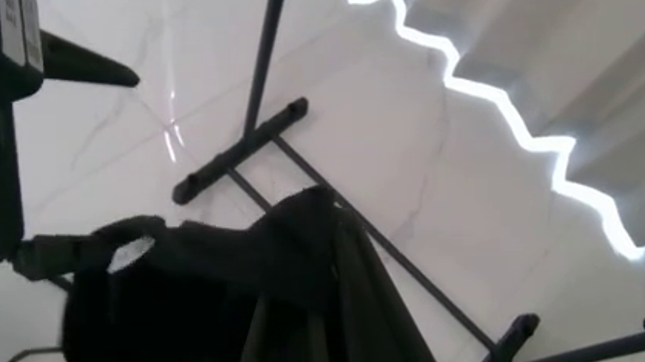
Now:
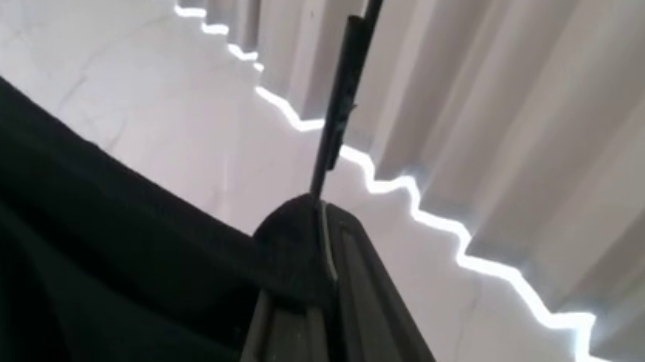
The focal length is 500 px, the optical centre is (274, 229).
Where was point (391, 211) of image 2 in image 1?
[373, 26]
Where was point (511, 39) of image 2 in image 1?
out of view
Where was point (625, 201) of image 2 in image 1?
[643, 11]
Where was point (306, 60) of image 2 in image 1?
out of view
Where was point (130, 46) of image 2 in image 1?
out of view
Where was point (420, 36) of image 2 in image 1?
out of view
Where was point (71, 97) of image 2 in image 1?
out of view
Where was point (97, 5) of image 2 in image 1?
out of view
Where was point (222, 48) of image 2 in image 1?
out of view
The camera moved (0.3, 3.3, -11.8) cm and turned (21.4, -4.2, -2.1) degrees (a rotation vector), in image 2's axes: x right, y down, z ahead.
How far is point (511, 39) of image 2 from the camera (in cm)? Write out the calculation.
Same point in image 1: out of view, so can't triangulate
Estimated depth ~ 106.0 cm
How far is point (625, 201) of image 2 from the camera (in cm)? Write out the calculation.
Same point in image 1: (643, 11)
Lens distortion: small
Without the rotation = (643, 11) rotated by (-21.4, 4.2, 2.1) degrees = (673, 218)
Parallax in x = 673 - 625 = 48 px
Pixels from centre = 673 - 274 = 399 px
Depth = (focal length * move right - pixels from centre * move ahead) / parallax = (500 * 0.3 - 399 * (-11.8)) / 48 = (150 - (-4708.2)) / 48 = 4858.2 / 48 = 101.2 cm
